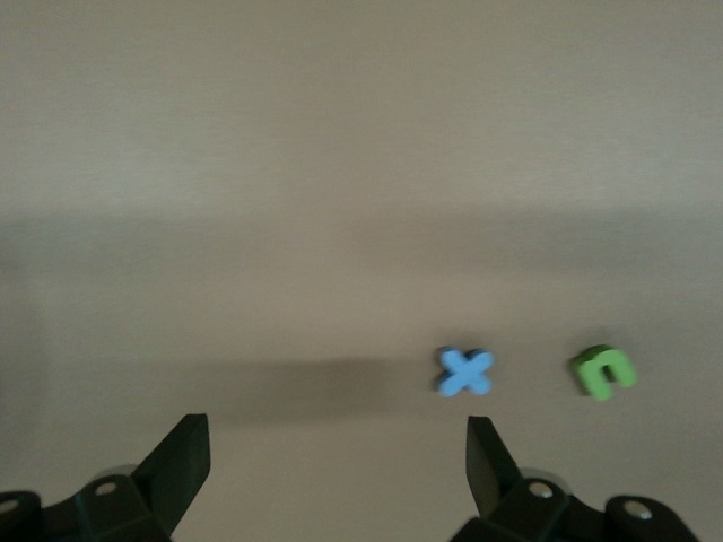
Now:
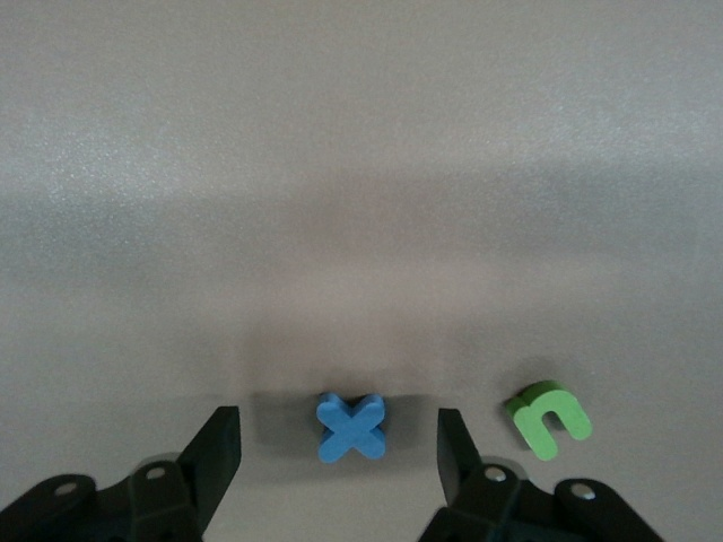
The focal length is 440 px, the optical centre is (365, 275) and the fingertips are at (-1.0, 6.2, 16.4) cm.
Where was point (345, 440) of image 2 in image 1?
[461, 379]
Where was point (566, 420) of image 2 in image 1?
[618, 371]
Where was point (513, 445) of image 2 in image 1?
[576, 392]
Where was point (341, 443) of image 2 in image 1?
[459, 381]
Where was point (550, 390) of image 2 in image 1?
[606, 349]
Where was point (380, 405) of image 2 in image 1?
[486, 355]
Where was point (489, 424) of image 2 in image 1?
[557, 375]
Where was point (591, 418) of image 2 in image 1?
[635, 372]
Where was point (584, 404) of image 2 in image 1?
[630, 362]
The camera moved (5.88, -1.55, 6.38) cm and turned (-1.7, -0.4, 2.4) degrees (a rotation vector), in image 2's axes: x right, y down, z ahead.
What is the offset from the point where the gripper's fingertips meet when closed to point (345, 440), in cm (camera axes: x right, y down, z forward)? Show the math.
Same point in image 1: (461, 379)
Lens distortion: small
Corrected for the turn = (461, 379) rotated by (1.7, 0.4, -2.4) degrees = (468, 361)
Shift in x = 468 - 345 = 123 px
Pixels from centre = 468 - 365 = 103 px
Depth = (focal length * move right - pixels from centre * move ahead) / shift = (440 * 5.88 - 103 * 6.38) / 123 = (2587.2 - 657.14) / 123 = 1930.06 / 123 = 15.7 cm
Right of the camera = (x - centre x) * depth / focal length = (345 - 365) * 15.7 / 440 = -0.7 cm
Down from the camera = (y - centre y) * depth / focal length = (440 - 275) * 15.7 / 440 = 5.9 cm
From the fingertips = (right, down, depth) - fingertips = (-0.7, 5.9, 15.7) - (-1.0, 6.2, 16.4) = (0.3, -0.3, -0.7) cm
Would the fingertips close on that exact spot? yes
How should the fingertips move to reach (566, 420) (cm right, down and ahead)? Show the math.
Same point in image 1: (618, 371)
Lens distortion: small
Corrected for the turn = (618, 371) rotated by (1.7, 0.4, -2.4) degrees = (624, 347)
Shift in y = 347 - 420 = -73 px
Pixels from centre = 347 - 275 = 72 px
Depth = (focal length * move down - pixels from centre * move ahead) / shift = (440 * (-1.55) - 72 * 6.38) / (-73) = (-682 - 459.36) / (-73) = -1141.36 / (-73) = 15.6 cm
Right of the camera = (x - centre x) * depth / focal length = (566 - 365) * 15.6 / 440 = 7.1 cm
Down from the camera = (y - centre y) * depth / focal length = (420 - 275) * 15.6 / 440 = 5.1 cm
From the fingertips = (right, down, depth) - fingertips = (7.1, 5.1, 15.6) - (-1.0, 6.2, 16.4) = (8.1, -1.1, -0.8) cm
Would the fingertips close on that exact spot? no
